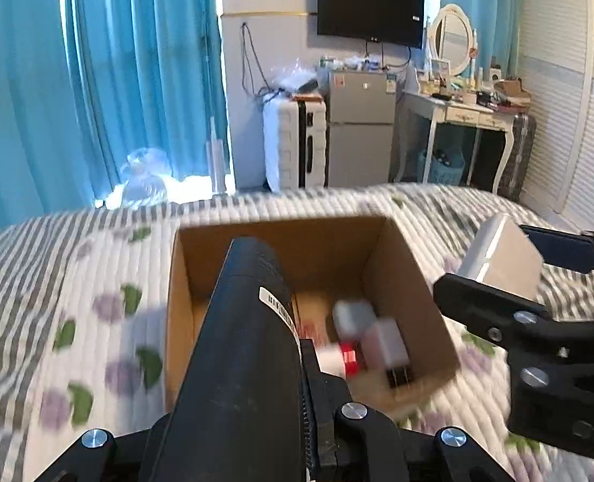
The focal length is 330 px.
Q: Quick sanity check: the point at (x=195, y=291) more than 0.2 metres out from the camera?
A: Yep.
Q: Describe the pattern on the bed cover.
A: It has grey and white stripes and a pale quilted area with purple and green plant-like motifs.
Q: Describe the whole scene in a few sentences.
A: An open cardboard box holding a few small items sits on a bed with a patterned cover, with black gripper parts in the foreground and a pale block near the jaws on the right. Behind the bed are blue curtains, a white suitcase, a small grey fridge and a white dressing table with an oval mirror. A dark screen is mounted on the wall above the fridge.
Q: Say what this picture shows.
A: It shows a close view of a black robotic gripper over an open cardboard box on a bed in a furnished bedroom.
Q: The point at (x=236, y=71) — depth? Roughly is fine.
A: I'd estimate 1.8 metres.
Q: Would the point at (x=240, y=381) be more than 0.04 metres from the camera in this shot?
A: Yep.
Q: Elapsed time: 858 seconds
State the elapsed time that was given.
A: The elapsed time given is 858 seconds.
